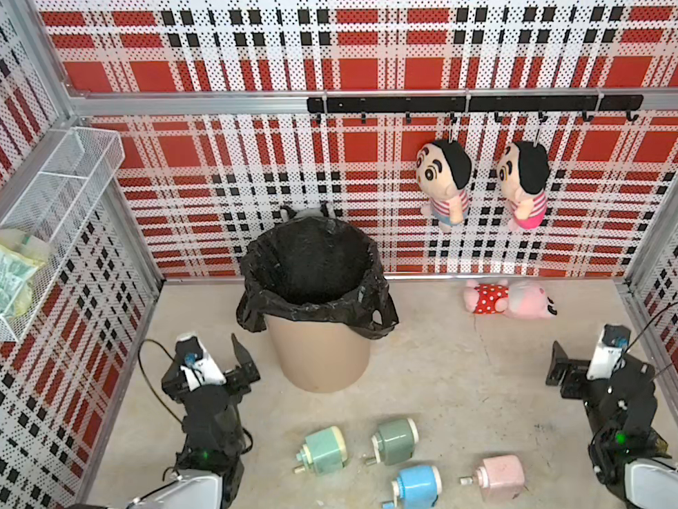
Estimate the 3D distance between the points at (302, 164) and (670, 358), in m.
0.918
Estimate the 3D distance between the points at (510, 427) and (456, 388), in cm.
13.4
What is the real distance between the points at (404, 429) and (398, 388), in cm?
15.9
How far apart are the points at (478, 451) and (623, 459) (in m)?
0.348
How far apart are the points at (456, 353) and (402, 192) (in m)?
0.373
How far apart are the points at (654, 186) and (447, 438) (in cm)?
69.7
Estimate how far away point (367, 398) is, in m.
1.028
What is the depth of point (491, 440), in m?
0.966
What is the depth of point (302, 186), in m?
1.088
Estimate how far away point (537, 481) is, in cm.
90.5
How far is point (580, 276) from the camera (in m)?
1.271
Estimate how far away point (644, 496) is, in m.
0.618
